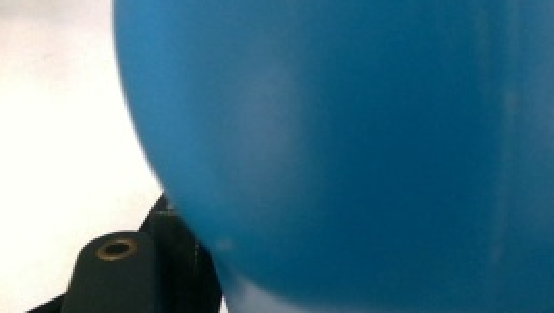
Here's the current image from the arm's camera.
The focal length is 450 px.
1. What's the camera depth reading for the bottle at (x=436, y=104)? (in centimetres)
4.5
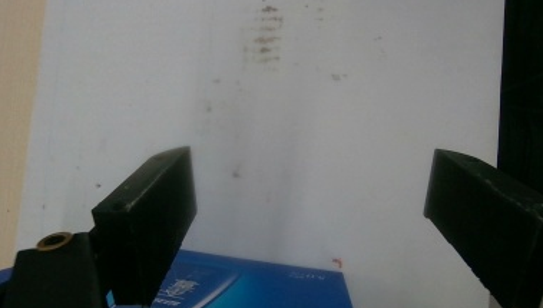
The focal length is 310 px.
2. What's the camera depth reading for the stained sheet at (x=265, y=43)? (in centimetres)
33.2
